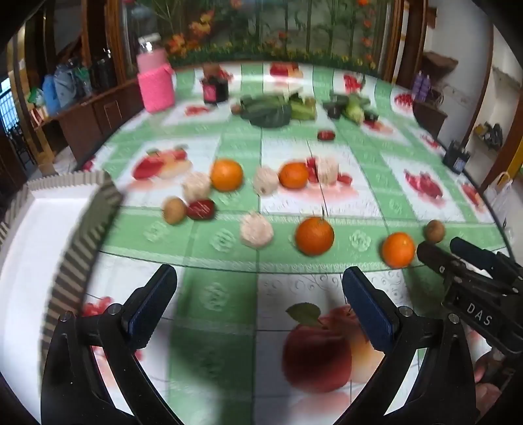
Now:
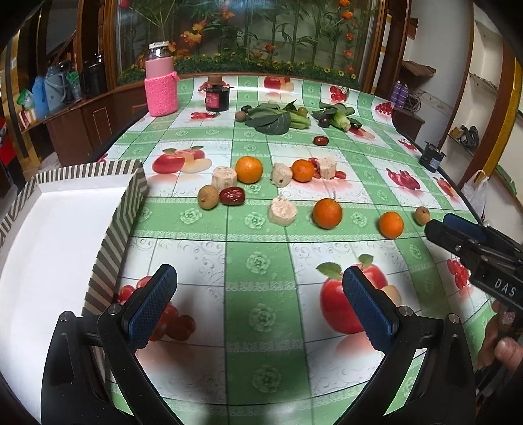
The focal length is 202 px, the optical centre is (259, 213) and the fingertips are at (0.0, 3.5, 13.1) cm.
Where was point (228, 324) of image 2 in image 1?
[172, 361]
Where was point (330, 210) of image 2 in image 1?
[316, 232]
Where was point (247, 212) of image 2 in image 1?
[217, 230]
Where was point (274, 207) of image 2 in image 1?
[245, 228]
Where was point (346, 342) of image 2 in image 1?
[306, 403]
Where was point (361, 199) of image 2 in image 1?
[367, 212]
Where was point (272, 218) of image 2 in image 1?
[242, 240]
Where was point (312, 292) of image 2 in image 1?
[275, 340]
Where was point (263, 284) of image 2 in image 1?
[215, 325]
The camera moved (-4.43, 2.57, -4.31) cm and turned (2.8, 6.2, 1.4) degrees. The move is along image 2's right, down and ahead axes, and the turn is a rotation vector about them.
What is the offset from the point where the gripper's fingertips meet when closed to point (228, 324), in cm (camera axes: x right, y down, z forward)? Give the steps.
Match in image 1: (172, 361)
Lens distortion: too large to triangulate
Depth ≈ 13.3 cm
Right of the camera ≈ -2.2 cm
Down from the camera ≈ 8.2 cm
From the fingertips = (right, down, depth) - fingertips = (-2.2, 8.2, 13.3) - (0.0, 3.5, 13.1) = (-2.2, 4.7, 0.2) cm
Would closing now pinch that exact spot? no
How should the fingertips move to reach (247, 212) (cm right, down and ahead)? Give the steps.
Match in image 1: (217, 230)
Lens distortion: small
Corrected for the turn = (217, 230) rotated by (-2.8, -6.2, -1.4) degrees = (194, 242)
Shift in x = 194 - 247 = -53 px
Pixels from centre = 194 - 259 = -65 px
Depth = (focal length · move right - pixels from centre · move ahead) / shift = (202 · (-4.43) - (-65) · (-4.31)) / (-53) = (-894.86 - 280.15) / (-53) = -1175.01 / (-53) = 22.2 cm
Right of the camera = (x - centre x) · depth / focal length = (247 - 259) · 22.2 / 202 = -1.3 cm
Down from the camera = (y - centre y) · depth / focal length = (212 - 213) · 22.2 / 202 = -0.1 cm
From the fingertips = (right, down, depth) - fingertips = (-1.3, -0.1, 22.2) - (0.0, 3.5, 13.1) = (-1.3, -3.6, 9.1) cm
Would closing now pinch that exact spot? no
